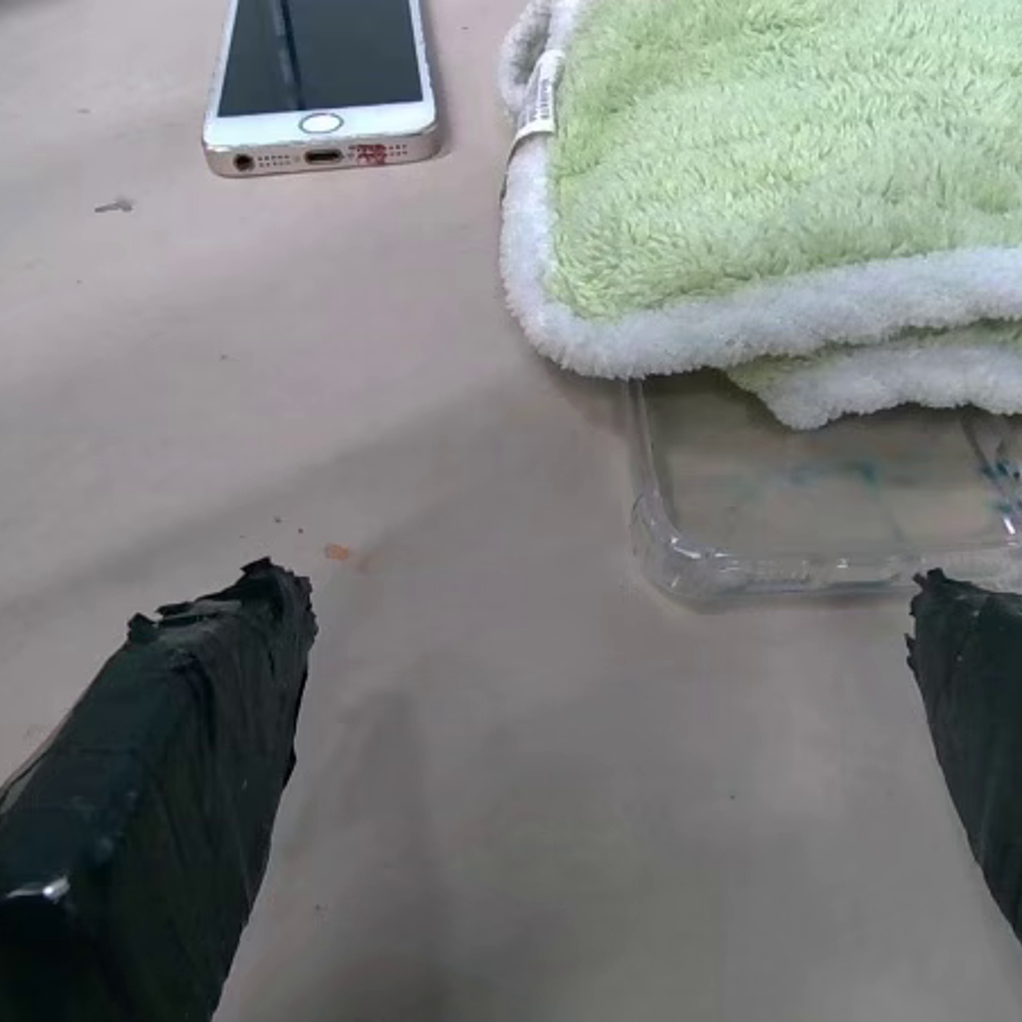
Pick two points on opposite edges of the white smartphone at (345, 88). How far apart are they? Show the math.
Actual size ≈ 5.6 cm
Edges: (213, 88), (430, 88)
Size in the image = 430 - 213 = 217 px
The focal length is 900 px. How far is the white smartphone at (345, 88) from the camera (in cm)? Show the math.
Depth = focal length * actual size / size in the image = 900 * 5.6 / 217 = 23.2 cm
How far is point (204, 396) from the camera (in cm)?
16.2
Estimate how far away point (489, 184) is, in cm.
20.5
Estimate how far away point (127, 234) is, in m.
0.197
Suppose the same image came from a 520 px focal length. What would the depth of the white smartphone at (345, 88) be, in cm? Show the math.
Depth = focal length * actual size / size in the image = 520 * 5.6 / 217 = 13.4 cm
